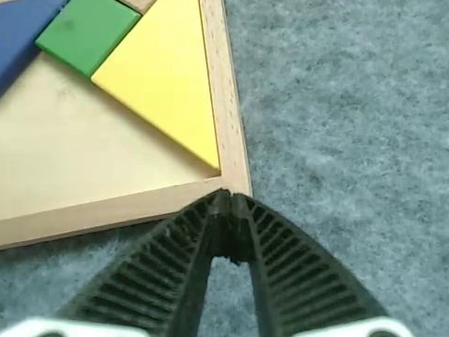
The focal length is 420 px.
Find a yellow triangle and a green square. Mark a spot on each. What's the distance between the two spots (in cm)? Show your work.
Yellow triangle: pixel (156, 73), depth ~ 16.8 cm
Green square: pixel (94, 21), depth ~ 18.0 cm
Gap in the image plane ~ 3.8 cm
Depth gap = 18.0 - 16.8 = 1.2 cm
Distance = sqrt(gap in the image plane**2 + depth gap**2) = sqrt(3.8**2 + 1.2**2) = 4.0 cm
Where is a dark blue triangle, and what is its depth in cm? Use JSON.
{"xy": [13, 24], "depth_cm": 18.7}
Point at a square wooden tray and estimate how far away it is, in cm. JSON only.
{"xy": [55, 161], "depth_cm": 16.9}
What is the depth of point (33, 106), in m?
0.180
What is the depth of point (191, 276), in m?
0.089
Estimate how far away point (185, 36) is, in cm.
17.1
